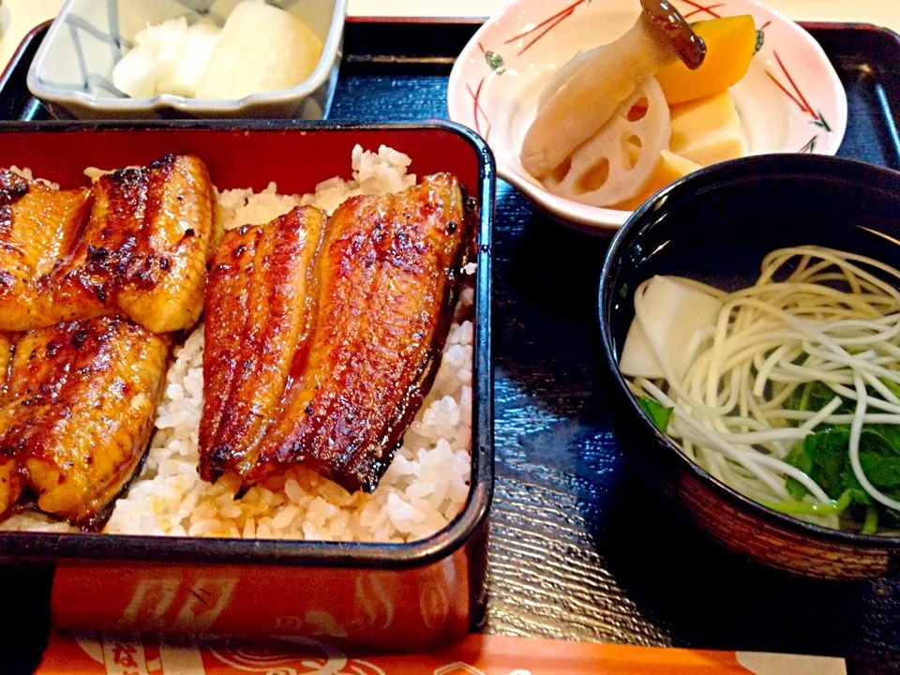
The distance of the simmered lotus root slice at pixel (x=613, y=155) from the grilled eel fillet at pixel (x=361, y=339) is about 116 mm.
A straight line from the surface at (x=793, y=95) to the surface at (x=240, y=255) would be 204 mm long.
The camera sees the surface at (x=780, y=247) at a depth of 304 mm.
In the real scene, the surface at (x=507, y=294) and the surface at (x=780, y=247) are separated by 90 mm, point to point.
